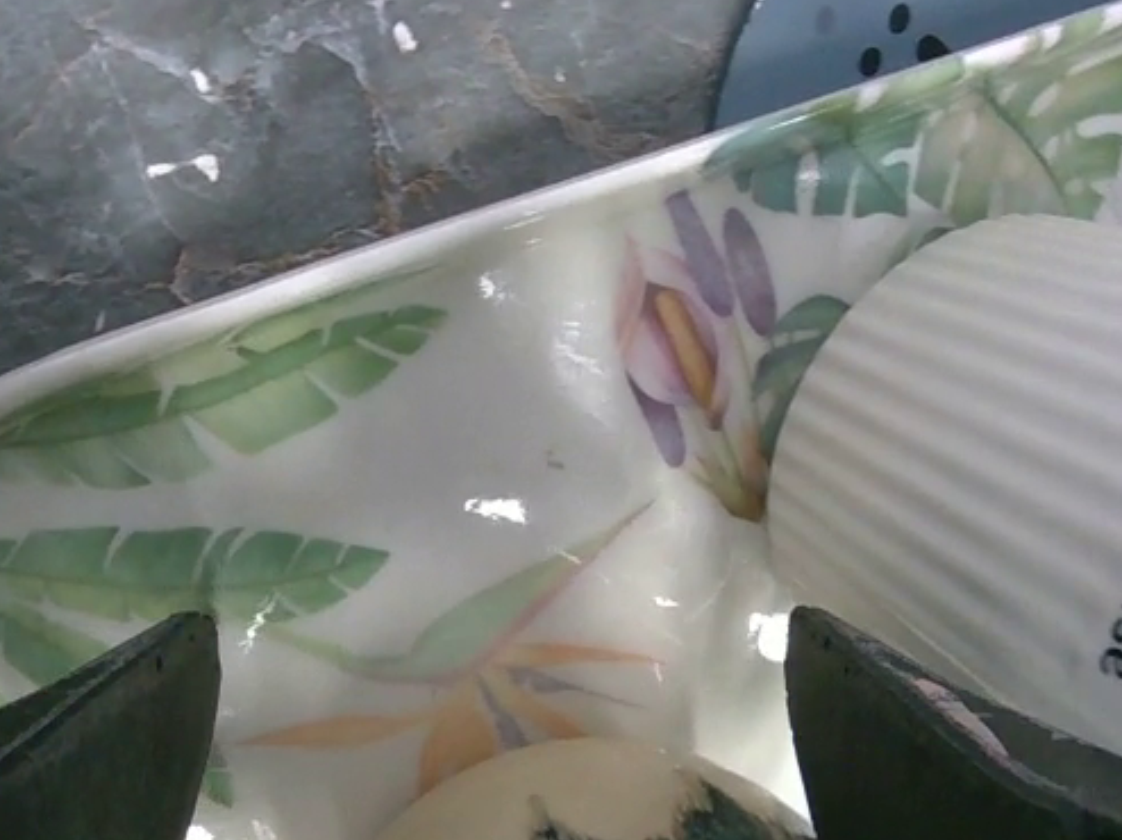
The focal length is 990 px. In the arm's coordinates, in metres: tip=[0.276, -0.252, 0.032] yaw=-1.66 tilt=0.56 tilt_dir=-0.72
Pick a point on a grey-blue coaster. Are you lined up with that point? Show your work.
Grey-blue coaster: at (850, 21)
Spot straight below the gripper: (456, 575)
Error right in the picture ≈ 0.067 m
Error up in the picture ≈ 0.084 m
Picture right, in the arm's axes = (cos(yaw), sin(yaw)) = (cos(-1.66), sin(-1.66)) = (-0.089, -0.996)
Picture up, in the arm's axes = (-sin(yaw), cos(yaw)) = (0.996, -0.089)
Move = error right × picture right + error up × picture up = 0.067 × (-0.089, -0.996) + 0.084 × (0.996, -0.089) = (0.078, -0.074) m
Goal = tip + move = (0.276, -0.252) + (0.078, -0.074) = (0.354, -0.326) m
Length of the move = √(0.078² + (-0.074)²) = 0.108 m
Lined up (within 0.02 m)? 0.108 ≥ 0.02, so no
